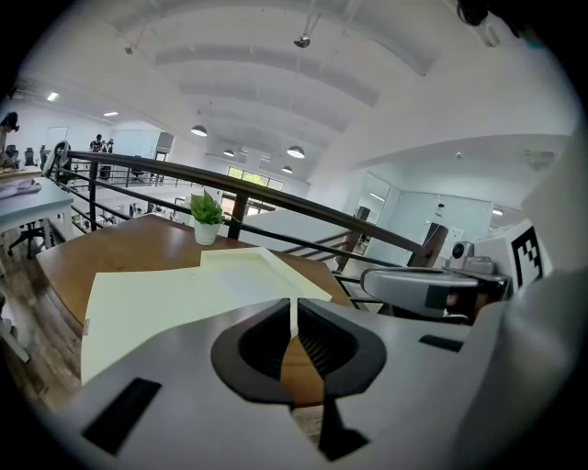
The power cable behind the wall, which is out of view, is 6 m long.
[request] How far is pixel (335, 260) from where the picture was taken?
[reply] 2.61 m
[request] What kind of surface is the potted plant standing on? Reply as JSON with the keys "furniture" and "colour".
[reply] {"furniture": "table", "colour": "brown"}
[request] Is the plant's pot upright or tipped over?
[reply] The pot is standing upright.
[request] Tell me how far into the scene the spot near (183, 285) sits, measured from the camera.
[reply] 0.28 m
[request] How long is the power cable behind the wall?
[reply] The power cable behind the wall is 6 m long.
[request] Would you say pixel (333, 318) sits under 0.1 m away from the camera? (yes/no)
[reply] Yes
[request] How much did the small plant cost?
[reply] I can't tell the plant's price from the photo.
